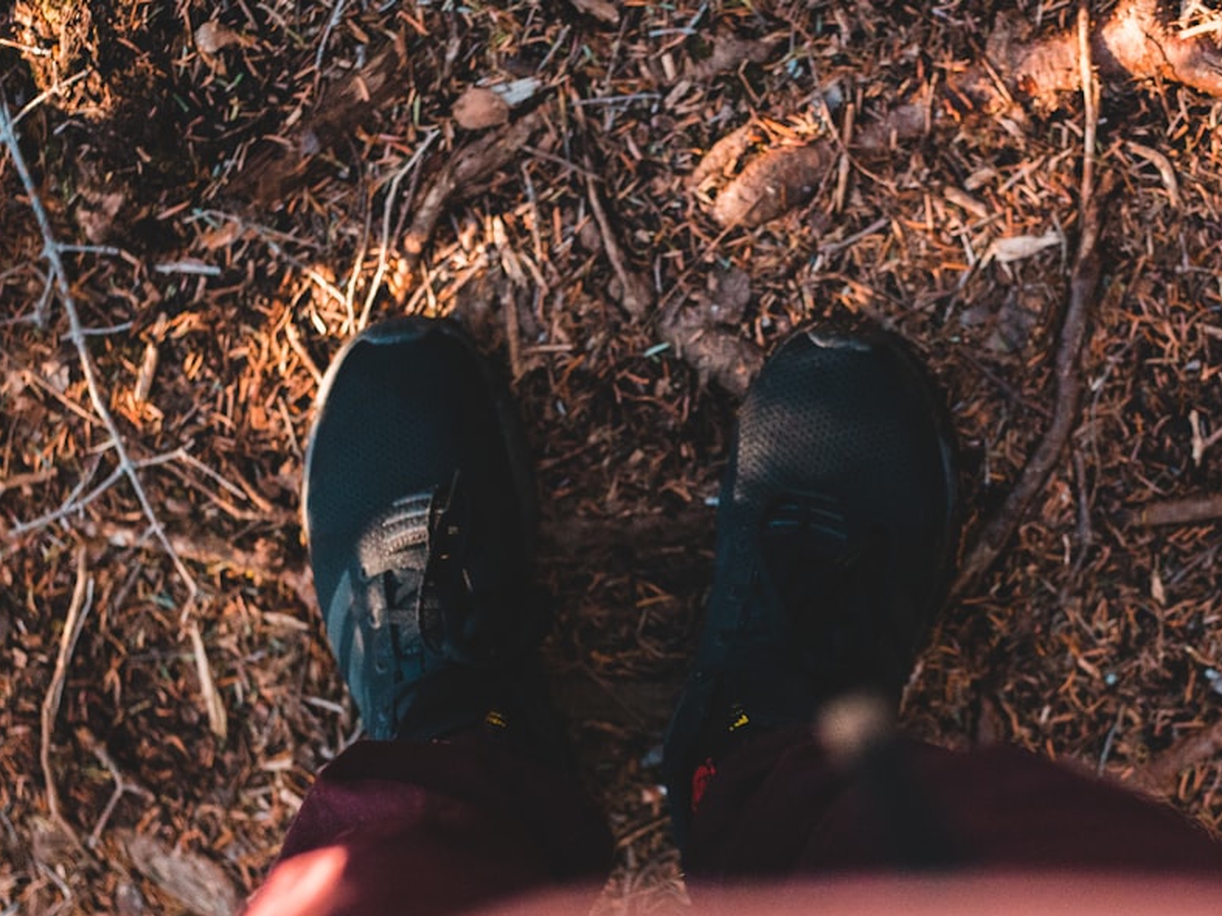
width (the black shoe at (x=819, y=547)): 11.3 cm
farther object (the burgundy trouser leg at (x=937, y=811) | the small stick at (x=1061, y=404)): the small stick
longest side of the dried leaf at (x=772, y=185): 6.4 cm
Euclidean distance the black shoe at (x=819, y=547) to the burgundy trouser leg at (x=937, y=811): 22.2 cm
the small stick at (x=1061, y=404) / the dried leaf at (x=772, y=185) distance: 17.0 cm
